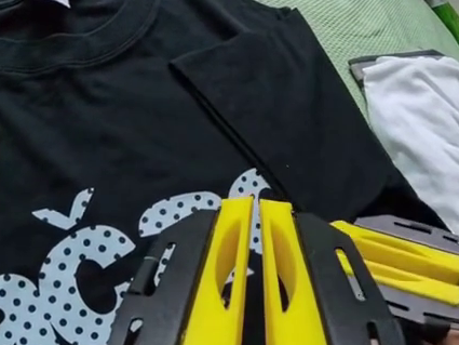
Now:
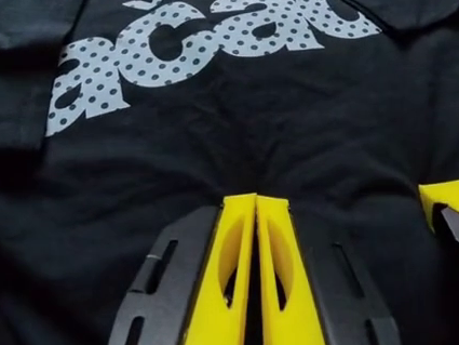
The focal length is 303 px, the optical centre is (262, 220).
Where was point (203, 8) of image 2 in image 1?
[131, 230]
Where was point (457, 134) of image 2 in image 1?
hidden
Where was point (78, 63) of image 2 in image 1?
[3, 314]
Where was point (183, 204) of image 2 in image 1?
out of view
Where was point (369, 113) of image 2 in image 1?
hidden
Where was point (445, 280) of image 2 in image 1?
out of view
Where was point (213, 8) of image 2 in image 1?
[141, 227]
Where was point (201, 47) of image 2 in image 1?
hidden
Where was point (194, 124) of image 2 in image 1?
out of view
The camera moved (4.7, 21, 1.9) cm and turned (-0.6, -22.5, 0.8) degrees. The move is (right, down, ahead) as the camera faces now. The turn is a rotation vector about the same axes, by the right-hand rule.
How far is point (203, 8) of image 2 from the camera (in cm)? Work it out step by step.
In image 1: (131, 230)
Lens distortion: too large to triangulate
Depth by eye ≈ 24.7 cm
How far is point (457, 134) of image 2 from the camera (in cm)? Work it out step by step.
In image 1: hidden, so can't triangulate
Depth by eye ≈ 23.8 cm
